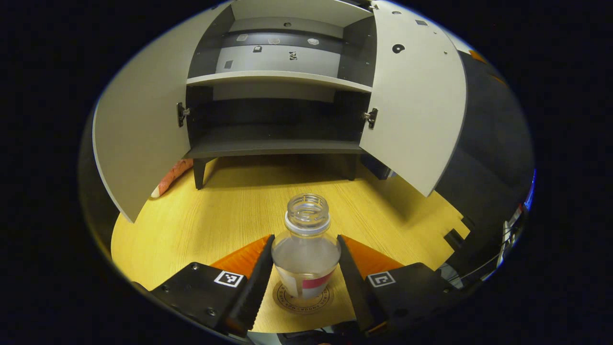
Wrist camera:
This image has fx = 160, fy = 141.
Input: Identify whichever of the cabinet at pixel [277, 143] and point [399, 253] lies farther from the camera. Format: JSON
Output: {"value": "cabinet at pixel [277, 143]"}
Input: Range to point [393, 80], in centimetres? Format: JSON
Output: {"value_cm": 23.0}
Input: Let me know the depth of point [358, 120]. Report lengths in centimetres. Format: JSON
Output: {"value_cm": 38.1}
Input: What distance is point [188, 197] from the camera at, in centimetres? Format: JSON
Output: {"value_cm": 30.6}
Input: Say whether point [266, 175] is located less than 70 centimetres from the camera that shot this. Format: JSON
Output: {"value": true}
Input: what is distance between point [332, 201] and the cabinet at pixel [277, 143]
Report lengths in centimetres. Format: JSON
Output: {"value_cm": 19.9}
